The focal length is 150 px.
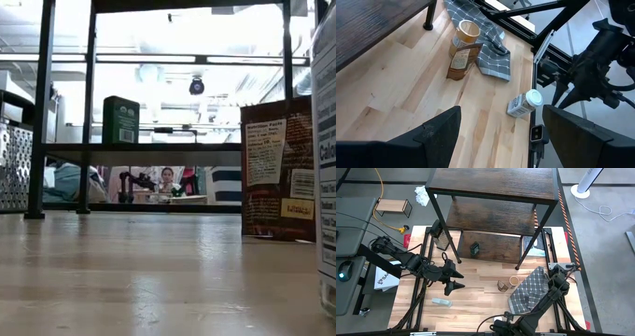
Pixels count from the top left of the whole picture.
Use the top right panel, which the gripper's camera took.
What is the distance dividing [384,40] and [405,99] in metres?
0.177

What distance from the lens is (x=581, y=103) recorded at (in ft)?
6.944

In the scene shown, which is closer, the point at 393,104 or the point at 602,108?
the point at 393,104

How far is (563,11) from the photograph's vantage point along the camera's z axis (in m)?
0.578

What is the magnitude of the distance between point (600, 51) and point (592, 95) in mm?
94

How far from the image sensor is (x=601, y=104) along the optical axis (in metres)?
2.308

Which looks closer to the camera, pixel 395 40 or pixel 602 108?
pixel 395 40

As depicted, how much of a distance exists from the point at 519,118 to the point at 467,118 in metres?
0.172

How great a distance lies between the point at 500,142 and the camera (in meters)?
0.404

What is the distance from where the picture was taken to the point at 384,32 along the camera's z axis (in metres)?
0.275

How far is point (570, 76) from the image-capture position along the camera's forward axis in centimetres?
34.5

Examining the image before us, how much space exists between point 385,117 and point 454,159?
0.171 meters

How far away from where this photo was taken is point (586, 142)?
0.065 meters

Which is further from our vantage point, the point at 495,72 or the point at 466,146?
the point at 495,72

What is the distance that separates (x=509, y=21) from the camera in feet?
2.278

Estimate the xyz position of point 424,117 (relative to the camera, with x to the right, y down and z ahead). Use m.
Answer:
(-0.143, 0.075, 0.347)

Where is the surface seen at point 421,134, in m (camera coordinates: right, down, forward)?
(-0.027, 0.021, 0.064)
